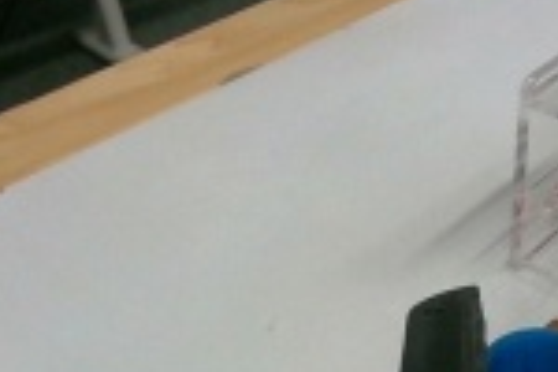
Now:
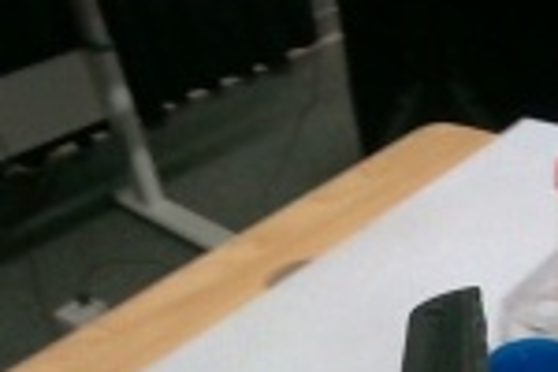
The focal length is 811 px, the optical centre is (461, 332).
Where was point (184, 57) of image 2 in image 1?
out of view
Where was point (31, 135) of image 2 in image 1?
out of view
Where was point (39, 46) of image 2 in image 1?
out of view
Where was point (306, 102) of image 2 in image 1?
out of view
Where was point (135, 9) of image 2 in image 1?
out of view
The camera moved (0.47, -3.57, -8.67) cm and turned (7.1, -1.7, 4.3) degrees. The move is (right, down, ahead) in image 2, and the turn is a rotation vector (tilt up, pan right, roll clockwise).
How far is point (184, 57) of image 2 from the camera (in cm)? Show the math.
In image 1: out of view, so can't triangulate
Depth ≈ 230.6 cm
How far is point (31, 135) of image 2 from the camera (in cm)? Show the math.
In image 1: out of view, so can't triangulate
Depth ≈ 165.9 cm
